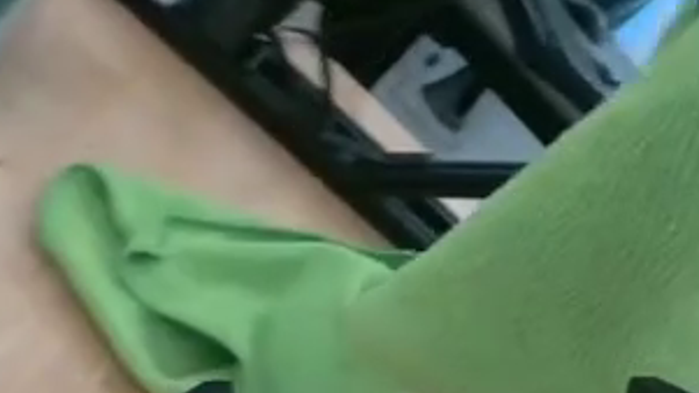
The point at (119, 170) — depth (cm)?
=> It's about 37.5 cm away.
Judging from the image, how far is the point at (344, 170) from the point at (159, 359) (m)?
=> Close to 0.244 m.
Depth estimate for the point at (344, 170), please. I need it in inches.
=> 21.1 in.
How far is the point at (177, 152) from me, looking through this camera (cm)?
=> The depth is 44.6 cm.
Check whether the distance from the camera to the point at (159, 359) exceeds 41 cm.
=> No
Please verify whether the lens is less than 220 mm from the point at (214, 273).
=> No
